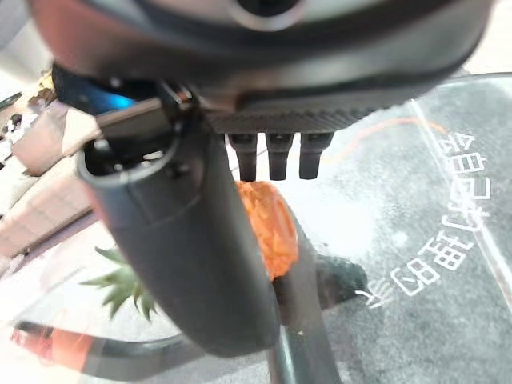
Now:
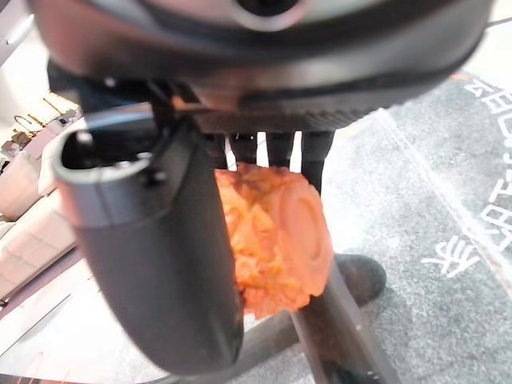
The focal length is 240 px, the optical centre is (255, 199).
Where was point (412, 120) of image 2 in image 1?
[385, 167]
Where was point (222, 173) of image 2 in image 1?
hidden
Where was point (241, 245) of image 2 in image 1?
hidden
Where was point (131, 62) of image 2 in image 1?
on the gripper
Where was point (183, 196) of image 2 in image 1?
on the gripper
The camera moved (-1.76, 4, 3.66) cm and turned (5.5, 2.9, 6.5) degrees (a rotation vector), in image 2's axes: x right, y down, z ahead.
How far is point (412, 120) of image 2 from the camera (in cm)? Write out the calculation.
Match in image 1: (385, 167)
Lens distortion: small
Without the rotation = (385, 167) rotated by (-5.5, -2.9, -6.5) degrees = (365, 177)
Parallax in y = 177 - 120 = 57 px
Pixels from centre = 177 - 199 = -22 px
Depth = (focal length · move down - pixels from centre · move ahead) / parallax = (240 · 4 - (-22) · 3.66) / 57 = (960 - (-80.52)) / 57 = 1040.52 / 57 = 18.3 cm
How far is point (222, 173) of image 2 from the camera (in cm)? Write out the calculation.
Match in image 1: hidden, so can't triangulate
Estimated depth ≈ 11.0 cm
